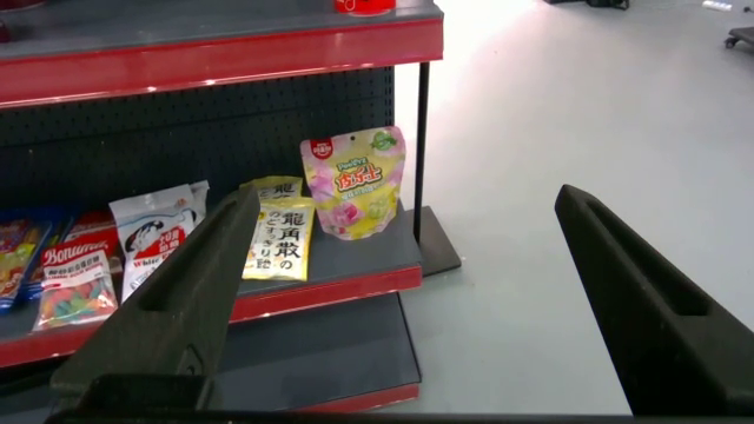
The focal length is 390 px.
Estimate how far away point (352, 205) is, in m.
0.672
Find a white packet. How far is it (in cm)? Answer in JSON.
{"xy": [153, 216], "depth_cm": 70.4}
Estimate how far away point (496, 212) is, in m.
1.555
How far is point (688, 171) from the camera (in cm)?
173.7
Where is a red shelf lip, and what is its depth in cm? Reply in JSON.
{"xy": [116, 72], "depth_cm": 35.1}
